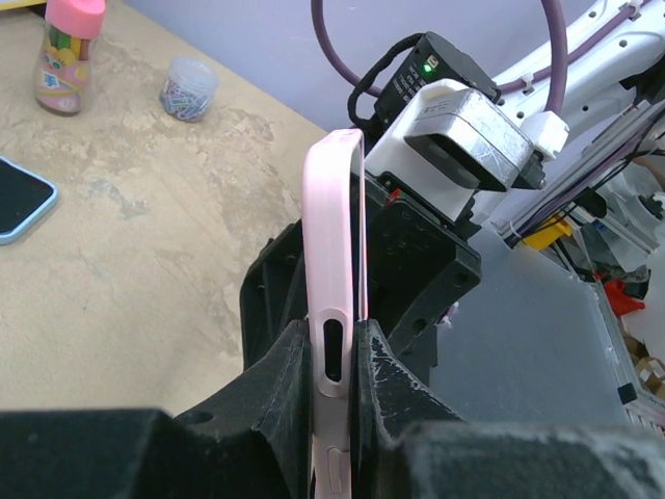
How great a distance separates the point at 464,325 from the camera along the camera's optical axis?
0.603 meters

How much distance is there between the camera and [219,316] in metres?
0.427

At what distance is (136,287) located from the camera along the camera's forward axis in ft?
1.318

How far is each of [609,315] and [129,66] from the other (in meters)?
0.951

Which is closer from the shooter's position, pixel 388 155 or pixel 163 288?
pixel 388 155

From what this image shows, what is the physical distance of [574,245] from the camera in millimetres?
954

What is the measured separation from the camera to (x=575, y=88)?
0.330 metres

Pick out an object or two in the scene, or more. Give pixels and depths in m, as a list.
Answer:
- pink case [333,260]: 0.114 m

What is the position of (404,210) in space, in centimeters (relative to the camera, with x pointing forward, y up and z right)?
(20.9, 1.8, 3.4)

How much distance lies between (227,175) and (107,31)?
26.2 cm

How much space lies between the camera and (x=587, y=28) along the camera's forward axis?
13.11 inches

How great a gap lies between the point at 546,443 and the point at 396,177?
193 mm

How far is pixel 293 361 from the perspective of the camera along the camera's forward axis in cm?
10.3

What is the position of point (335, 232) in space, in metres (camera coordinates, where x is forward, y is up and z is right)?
(0.112, 0.004, 0.001)

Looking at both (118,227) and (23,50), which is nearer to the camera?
(118,227)

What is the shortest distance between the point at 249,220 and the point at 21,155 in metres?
0.221

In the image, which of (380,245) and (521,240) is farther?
(521,240)

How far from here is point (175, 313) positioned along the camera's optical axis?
15.92 inches
